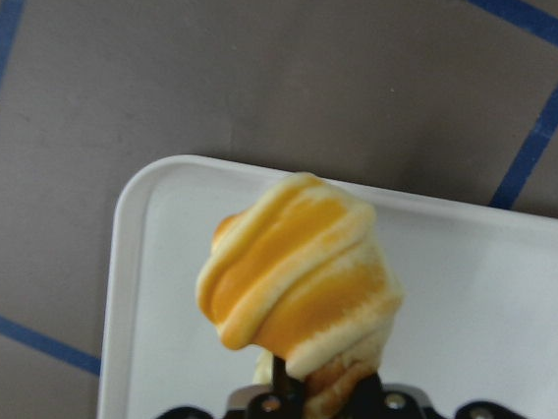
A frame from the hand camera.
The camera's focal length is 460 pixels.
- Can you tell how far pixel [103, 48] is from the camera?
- 0.202 meters
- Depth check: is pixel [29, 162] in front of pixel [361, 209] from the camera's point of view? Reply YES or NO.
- NO
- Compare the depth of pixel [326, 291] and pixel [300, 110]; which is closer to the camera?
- pixel [326, 291]
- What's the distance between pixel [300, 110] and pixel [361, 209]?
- 0.082 meters
